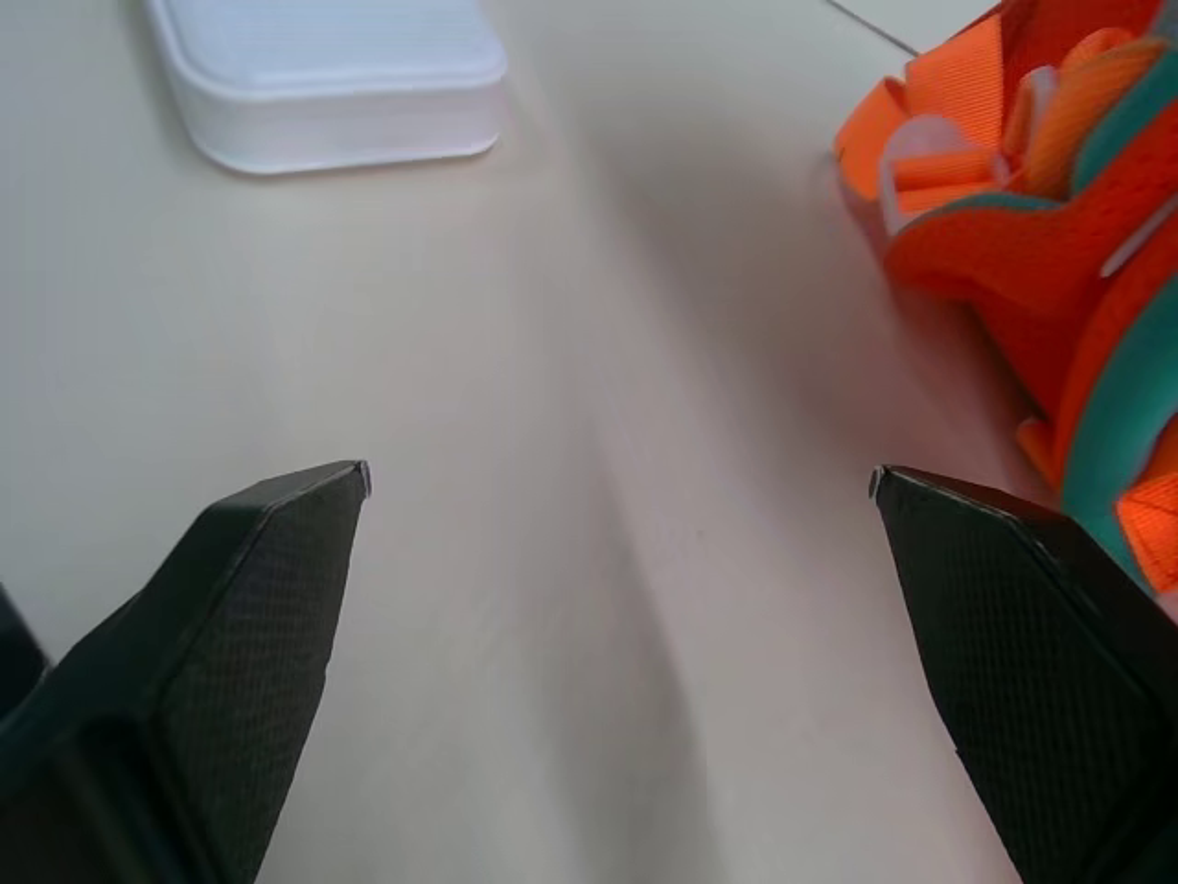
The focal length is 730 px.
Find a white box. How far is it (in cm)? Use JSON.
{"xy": [284, 83], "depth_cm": 16.9}
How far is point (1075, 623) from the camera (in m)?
0.06
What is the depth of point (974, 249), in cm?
17.9
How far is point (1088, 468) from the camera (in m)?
0.15
